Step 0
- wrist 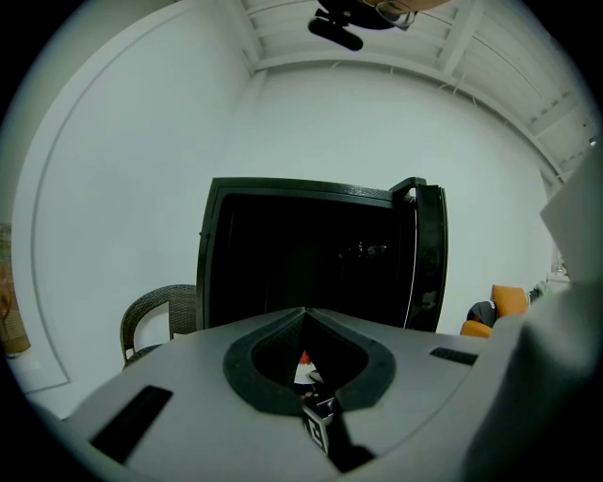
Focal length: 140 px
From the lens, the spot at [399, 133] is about 740mm away.
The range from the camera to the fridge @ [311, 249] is 522mm.
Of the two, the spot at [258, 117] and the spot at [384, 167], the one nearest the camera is the spot at [384, 167].
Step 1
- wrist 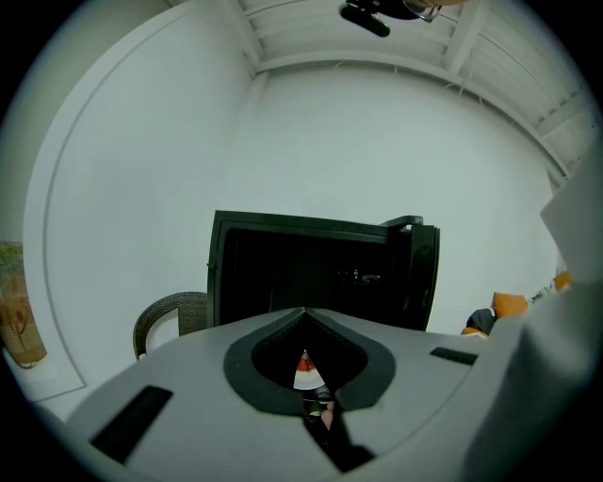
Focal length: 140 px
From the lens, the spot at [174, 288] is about 599mm away.
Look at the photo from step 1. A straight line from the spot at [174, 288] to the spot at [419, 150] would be 1727mm long.
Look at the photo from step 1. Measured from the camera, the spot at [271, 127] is 860mm away.
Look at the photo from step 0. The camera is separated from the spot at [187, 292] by 573mm.
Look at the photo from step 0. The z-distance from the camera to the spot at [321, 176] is 776mm.
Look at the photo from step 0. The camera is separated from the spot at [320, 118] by 808mm.
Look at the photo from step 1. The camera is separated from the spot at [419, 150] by 702mm.
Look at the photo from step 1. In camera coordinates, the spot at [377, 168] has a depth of 746mm.
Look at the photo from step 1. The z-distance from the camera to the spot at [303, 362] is 304mm.
